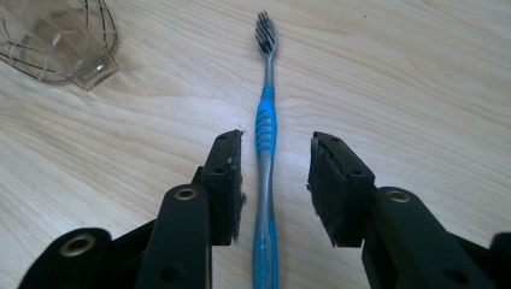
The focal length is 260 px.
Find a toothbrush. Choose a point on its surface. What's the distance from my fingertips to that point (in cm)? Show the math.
Where the fingertips would meet: at (275, 159), depth ~ 11.2 cm
Toothbrush: at (264, 141), depth ~ 14.8 cm
Forward = object depth - fingertip depth = 14.8 - 11.2 = 3.6 cm
Right of the fingertips ~ -0.3 cm
Down from the fingertips ~ -0.8 cm
Distance = sqrt(forward**2 + right**2 + down**2) = sqrt(3.6**2 + (-0.3)**2 + (-0.8)**2) = 3.7 cm
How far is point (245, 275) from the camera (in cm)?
13.2
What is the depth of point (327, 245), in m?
0.138
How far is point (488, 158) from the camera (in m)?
0.158
